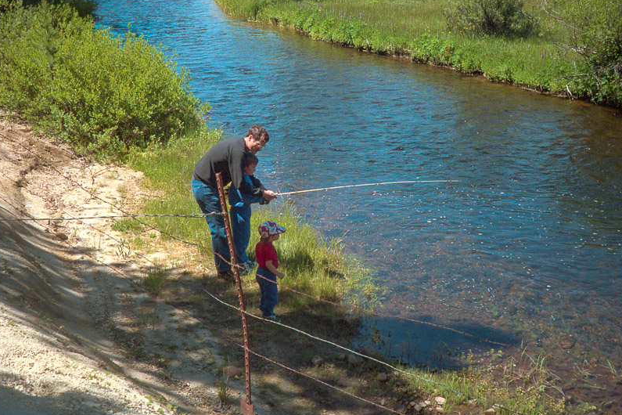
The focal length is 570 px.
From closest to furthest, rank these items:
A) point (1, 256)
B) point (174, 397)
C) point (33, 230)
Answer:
point (174, 397), point (1, 256), point (33, 230)

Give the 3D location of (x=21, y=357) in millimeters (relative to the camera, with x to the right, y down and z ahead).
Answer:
(-2117, 1095, 4138)

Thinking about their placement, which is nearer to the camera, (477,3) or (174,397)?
(174,397)

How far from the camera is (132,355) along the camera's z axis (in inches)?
207

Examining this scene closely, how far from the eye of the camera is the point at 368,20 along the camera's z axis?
2384 cm

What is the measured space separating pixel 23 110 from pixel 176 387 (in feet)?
26.5

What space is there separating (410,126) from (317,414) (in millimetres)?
10539

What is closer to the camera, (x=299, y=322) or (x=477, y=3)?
(x=299, y=322)

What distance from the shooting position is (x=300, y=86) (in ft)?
59.1

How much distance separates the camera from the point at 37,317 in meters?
4.93

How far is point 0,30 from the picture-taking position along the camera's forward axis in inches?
509

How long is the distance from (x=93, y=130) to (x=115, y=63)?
4.66ft

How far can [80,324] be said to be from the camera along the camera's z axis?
18.2 ft

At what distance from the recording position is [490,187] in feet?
36.7

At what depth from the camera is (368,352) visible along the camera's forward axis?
6.23m

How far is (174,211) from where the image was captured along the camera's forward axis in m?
8.24

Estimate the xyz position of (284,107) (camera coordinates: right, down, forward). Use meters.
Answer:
(-0.75, -2.81, 16.01)

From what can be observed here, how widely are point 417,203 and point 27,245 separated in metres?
6.57

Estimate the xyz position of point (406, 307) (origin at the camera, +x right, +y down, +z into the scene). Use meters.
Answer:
(1.19, 1.24, 7.22)

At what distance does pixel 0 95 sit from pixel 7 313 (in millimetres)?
7852

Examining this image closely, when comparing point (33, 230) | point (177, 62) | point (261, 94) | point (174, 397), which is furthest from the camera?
point (177, 62)

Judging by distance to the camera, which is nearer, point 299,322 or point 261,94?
point 299,322

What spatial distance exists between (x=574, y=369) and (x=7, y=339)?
5454 millimetres
